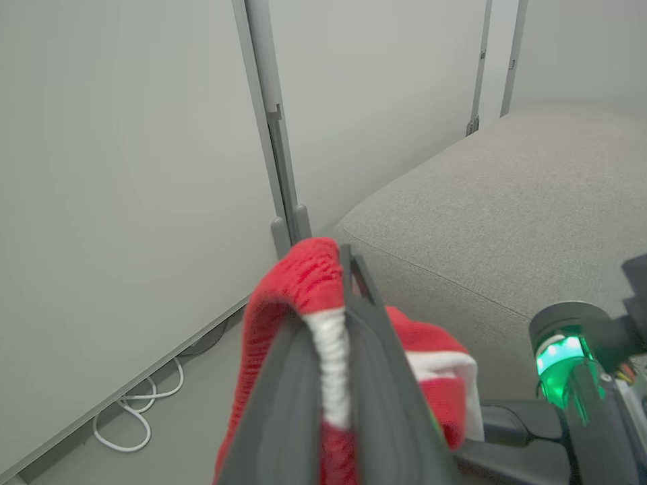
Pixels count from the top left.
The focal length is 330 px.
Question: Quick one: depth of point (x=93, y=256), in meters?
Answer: ~0.563 meters

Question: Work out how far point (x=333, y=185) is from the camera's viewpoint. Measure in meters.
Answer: ~0.944 meters

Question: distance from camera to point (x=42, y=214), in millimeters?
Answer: ~491 millimeters

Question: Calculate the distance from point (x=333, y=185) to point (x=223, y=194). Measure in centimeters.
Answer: ~34.6 centimeters

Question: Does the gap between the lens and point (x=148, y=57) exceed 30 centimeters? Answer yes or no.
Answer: Yes

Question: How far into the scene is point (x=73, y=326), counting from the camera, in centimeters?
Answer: ~57.8 centimeters

